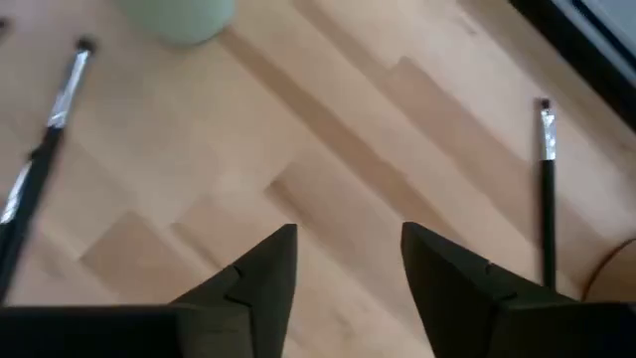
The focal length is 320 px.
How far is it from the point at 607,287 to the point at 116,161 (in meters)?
0.281

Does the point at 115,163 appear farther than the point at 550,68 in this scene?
No

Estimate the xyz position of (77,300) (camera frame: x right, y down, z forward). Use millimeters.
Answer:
(-128, 63, 165)

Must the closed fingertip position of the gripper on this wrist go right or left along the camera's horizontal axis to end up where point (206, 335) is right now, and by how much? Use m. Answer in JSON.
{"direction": "left", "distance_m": 0.025}

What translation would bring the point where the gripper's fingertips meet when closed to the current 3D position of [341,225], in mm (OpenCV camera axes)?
(0, 7, 71)

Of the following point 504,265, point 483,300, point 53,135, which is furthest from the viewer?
point 504,265

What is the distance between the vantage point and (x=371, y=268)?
0.595 ft

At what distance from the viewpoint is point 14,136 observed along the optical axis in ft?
0.538

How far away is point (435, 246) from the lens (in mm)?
84

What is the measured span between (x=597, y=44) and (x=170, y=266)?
27.0 centimetres

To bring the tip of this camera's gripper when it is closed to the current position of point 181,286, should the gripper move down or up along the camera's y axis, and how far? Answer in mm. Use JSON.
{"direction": "down", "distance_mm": 39}

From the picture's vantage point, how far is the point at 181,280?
0.560 feet

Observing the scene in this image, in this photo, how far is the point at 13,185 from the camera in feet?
0.535

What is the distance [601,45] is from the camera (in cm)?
18.4

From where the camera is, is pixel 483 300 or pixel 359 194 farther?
pixel 359 194

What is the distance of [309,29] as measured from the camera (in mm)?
181

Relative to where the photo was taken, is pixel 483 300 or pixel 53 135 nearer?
pixel 483 300

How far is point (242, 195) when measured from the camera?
175 millimetres

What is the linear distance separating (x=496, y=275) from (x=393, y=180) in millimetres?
118

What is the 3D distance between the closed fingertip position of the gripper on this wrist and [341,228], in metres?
0.072

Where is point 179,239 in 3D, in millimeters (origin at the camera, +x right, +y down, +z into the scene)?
(-77, 32, 171)

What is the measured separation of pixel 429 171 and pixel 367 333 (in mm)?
99

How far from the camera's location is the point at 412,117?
0.610ft

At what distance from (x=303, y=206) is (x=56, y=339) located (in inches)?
5.71

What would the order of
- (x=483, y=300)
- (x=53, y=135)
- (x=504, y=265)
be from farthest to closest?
1. (x=504, y=265)
2. (x=53, y=135)
3. (x=483, y=300)

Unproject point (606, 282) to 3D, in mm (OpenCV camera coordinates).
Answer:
(164, 60, 184)
